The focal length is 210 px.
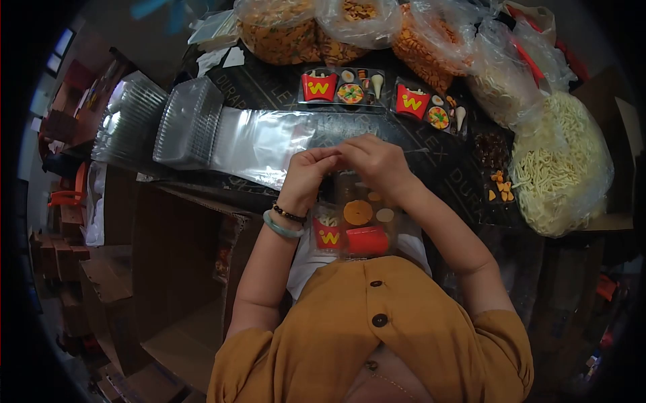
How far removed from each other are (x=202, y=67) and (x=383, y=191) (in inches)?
25.89

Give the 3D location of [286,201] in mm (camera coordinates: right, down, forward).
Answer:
(-69, 0, 296)

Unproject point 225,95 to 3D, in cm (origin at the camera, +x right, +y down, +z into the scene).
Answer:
(-28.8, -28.3, 44.6)

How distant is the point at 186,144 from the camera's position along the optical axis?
0.327 meters

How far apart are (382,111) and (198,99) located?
0.409 metres

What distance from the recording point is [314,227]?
46.5 cm

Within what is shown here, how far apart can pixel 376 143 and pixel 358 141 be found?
0.026 m

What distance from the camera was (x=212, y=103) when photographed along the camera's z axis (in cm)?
38.5

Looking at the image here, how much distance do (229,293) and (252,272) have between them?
0.435ft

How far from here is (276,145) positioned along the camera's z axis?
16.53 inches

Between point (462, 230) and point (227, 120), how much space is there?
0.556 metres

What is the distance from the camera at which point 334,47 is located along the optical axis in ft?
1.298

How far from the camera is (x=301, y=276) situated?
0.468 meters

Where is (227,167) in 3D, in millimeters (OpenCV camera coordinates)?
(-240, -77, 420)

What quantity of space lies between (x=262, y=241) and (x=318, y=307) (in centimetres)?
13.3

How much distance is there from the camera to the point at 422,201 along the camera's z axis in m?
0.292

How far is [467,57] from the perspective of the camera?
320 mm

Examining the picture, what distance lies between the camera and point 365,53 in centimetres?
42.4
